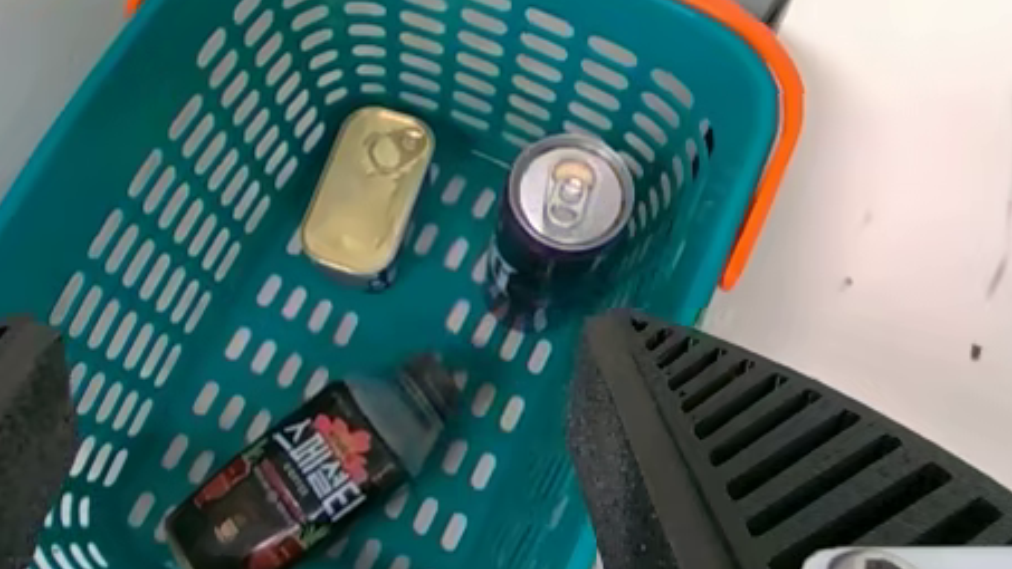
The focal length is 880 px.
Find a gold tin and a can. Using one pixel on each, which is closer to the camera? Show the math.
Gold tin: at (354, 226), depth ≈ 49.2 cm
Can: at (568, 204), depth ≈ 38.1 cm
Comparison: 38.1 < 49.2
Answer: can
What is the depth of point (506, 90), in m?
0.491
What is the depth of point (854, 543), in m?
0.077
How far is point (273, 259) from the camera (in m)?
0.540
